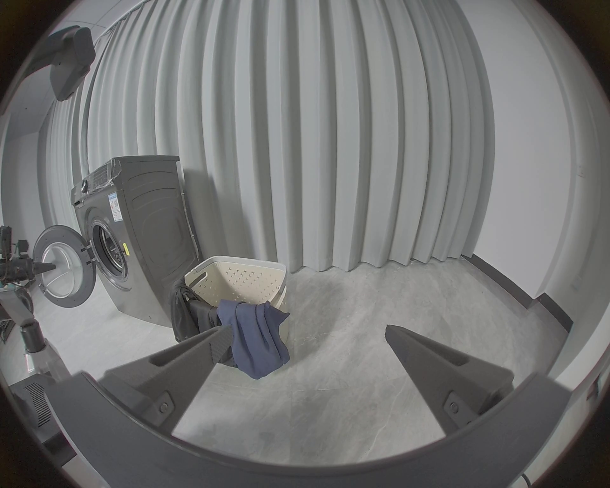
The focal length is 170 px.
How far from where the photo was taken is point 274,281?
2.136 feet

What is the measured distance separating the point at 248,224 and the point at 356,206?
2.297 feet

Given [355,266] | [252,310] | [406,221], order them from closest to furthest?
[252,310], [406,221], [355,266]

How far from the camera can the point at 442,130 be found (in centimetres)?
71.1

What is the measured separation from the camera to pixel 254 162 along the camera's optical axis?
2.753 ft

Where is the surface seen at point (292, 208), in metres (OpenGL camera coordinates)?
(-0.078, 0.210, -0.978)

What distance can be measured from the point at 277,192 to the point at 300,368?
90.1 centimetres

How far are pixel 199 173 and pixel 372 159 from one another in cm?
109.1

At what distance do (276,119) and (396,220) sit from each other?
39.57 inches

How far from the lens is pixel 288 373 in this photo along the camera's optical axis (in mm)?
529

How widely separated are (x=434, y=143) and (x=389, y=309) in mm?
1074

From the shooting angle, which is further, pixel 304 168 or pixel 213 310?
pixel 304 168

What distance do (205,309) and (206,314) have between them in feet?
0.048

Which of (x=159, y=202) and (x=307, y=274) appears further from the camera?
(x=307, y=274)

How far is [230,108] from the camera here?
0.758 meters

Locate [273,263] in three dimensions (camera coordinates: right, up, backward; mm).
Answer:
(-123, -75, -622)

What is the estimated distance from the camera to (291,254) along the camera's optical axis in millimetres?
1089

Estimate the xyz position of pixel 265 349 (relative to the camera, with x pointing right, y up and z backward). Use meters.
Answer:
(-0.110, -0.290, -0.397)

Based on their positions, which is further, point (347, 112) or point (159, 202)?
point (347, 112)

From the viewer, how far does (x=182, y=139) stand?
2.458ft

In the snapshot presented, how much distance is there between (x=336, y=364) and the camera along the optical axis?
1.836 feet

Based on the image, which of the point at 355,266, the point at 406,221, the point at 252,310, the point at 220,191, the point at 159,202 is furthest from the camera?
the point at 355,266

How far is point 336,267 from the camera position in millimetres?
1228
